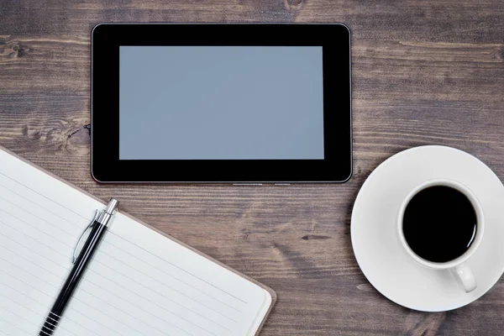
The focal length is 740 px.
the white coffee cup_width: 2 in.
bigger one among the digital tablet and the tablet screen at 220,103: The digital tablet.
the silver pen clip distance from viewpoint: 22 in.
